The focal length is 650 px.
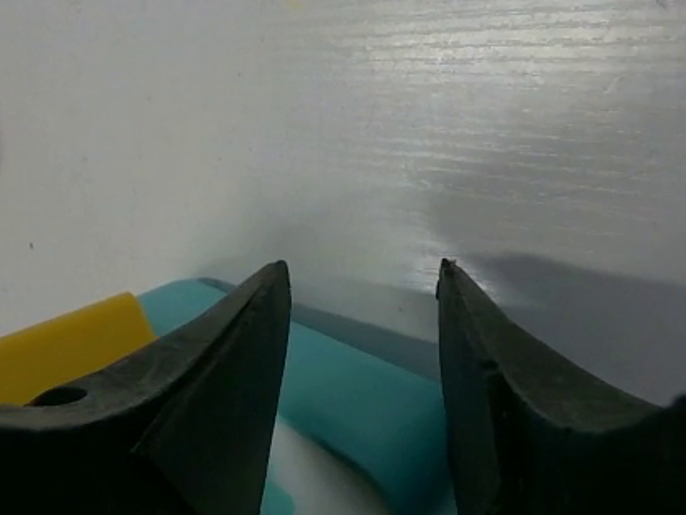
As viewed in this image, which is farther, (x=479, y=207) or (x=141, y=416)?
(x=479, y=207)

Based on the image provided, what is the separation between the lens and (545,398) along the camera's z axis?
0.249ft

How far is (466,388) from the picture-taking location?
0.322ft

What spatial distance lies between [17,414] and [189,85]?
15.7 centimetres

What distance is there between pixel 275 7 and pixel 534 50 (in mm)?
78

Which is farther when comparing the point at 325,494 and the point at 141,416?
the point at 325,494

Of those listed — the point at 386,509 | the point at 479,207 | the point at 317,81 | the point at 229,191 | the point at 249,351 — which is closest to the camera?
the point at 249,351

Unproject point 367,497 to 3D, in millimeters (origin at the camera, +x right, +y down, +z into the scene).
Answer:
(5, 48, 135)

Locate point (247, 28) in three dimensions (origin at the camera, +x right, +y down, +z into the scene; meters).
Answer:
(-0.028, -0.067, 0.187)

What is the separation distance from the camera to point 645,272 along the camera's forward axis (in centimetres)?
13.3

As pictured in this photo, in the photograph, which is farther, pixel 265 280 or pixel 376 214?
pixel 376 214

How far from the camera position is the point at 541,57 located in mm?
136

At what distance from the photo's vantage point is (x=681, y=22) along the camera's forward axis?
117 mm

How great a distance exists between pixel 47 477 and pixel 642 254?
4.64 inches

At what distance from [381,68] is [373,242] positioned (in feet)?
0.151

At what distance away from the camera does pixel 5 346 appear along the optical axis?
0.544 feet

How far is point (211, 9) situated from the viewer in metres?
0.195

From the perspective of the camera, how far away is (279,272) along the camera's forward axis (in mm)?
143

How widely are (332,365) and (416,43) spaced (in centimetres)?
8.3

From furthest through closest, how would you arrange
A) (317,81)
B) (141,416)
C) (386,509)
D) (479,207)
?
(317,81) → (479,207) → (386,509) → (141,416)

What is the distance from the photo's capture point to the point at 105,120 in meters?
0.242

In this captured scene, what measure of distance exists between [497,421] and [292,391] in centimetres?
9.2

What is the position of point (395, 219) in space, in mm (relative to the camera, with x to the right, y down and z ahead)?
(14, -10, 170)
